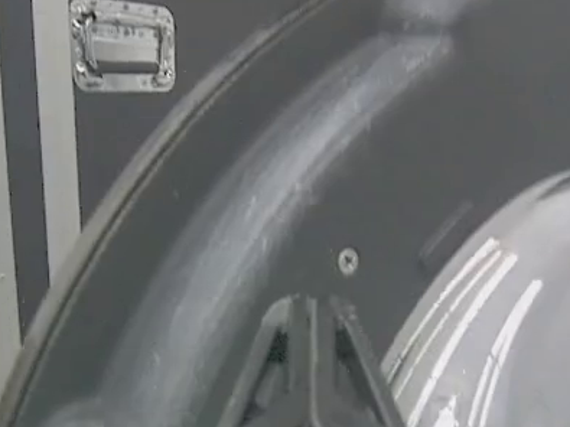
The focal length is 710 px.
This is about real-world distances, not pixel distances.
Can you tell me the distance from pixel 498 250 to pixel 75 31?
65.7 cm

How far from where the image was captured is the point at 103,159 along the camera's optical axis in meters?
0.83

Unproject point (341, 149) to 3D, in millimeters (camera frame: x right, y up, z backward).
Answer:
(16, 17, -195)

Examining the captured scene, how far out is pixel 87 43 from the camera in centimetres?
78.8

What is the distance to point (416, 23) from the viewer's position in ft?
0.70

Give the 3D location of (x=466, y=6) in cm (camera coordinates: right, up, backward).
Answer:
(5.5, 6.2, -21.6)

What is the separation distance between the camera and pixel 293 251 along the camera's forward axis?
184 millimetres

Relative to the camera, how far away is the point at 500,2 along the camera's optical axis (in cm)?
22.2

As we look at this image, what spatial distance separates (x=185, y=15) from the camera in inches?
34.40

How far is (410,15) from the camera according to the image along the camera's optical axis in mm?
215

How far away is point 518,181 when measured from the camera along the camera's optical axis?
233 mm

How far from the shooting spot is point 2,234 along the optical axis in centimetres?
74.5

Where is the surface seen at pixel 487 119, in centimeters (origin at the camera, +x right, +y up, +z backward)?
(6.4, 2.9, -22.3)
